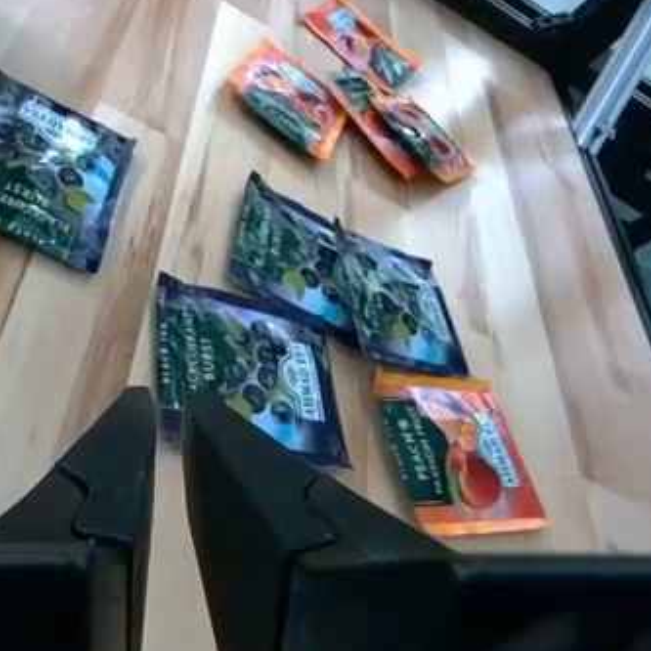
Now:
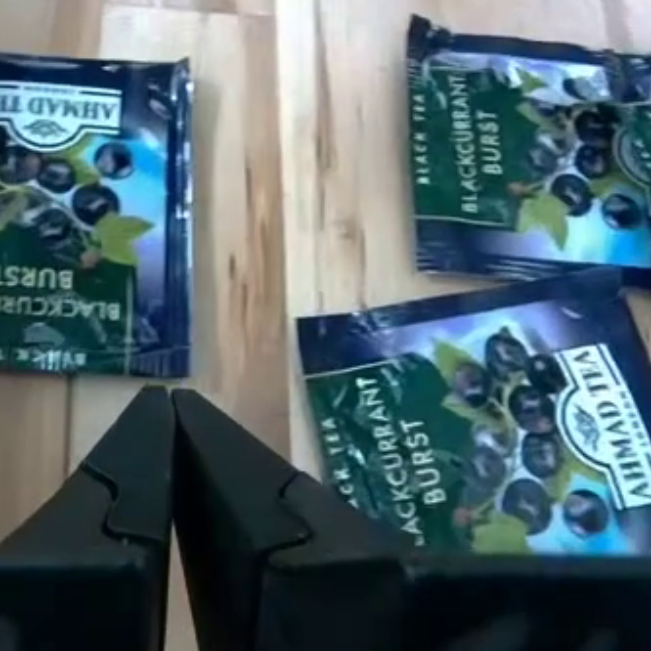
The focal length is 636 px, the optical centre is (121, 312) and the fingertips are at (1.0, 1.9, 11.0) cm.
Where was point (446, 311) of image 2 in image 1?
[237, 303]
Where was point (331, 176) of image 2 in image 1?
[194, 223]
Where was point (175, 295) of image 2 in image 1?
[100, 234]
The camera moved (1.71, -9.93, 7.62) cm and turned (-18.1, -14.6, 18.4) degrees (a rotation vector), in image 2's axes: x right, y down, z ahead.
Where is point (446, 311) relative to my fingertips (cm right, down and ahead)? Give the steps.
In image 1: (237, 303)
Lens distortion: small
Without the rotation = (237, 303) rotated by (18.1, 14.6, -18.4) degrees = (384, 14)
Parallax in y = 14 - 311 = -297 px
Pixels from centre = 14 - 312 = -298 px
Depth = (focal length * move down - pixels from centre * move ahead) / parallax = (636 * (-9.93) - (-298) * 7.62) / (-297) = (-6315.48 - (-2270.76)) / (-297) = -4044.72 / (-297) = 13.6 cm
Right of the camera = (x - centre x) * depth / focal length = (446 - 121) * 13.6 / 636 = 6.9 cm
Down from the camera = (y - centre y) * depth / focal length = (311 - 312) * 13.6 / 636 = 0.0 cm
From the fingertips = (right, down, depth) - fingertips = (6.9, 0.0, 13.6) - (1.0, 1.9, 11.0) = (5.9, -1.9, 2.6) cm
Between the fingers? no
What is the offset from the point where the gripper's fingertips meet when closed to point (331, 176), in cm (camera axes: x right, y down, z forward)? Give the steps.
In image 1: (194, 223)
Lens distortion: small
Without the rotation = (194, 223) rotated by (18.1, 14.6, -18.4) degrees = (309, -62)
Parallax in y = -62 - 176 = -238 px
Pixels from centre = -62 - 312 = -374 px
Depth = (focal length * move down - pixels from centre * move ahead) / parallax = (636 * (-9.93) - (-374) * 7.62) / (-238) = (-6315.48 - (-2849.88)) / (-238) = -3465.6 / (-238) = 14.6 cm
Right of the camera = (x - centre x) * depth / focal length = (331 - 121) * 14.6 / 636 = 4.8 cm
Down from the camera = (y - centre y) * depth / focal length = (176 - 312) * 14.6 / 636 = -3.1 cm
From the fingertips = (right, down, depth) - fingertips = (4.8, -3.1, 14.6) - (1.0, 1.9, 11.0) = (3.8, -5.0, 3.6) cm
Between the fingers? no
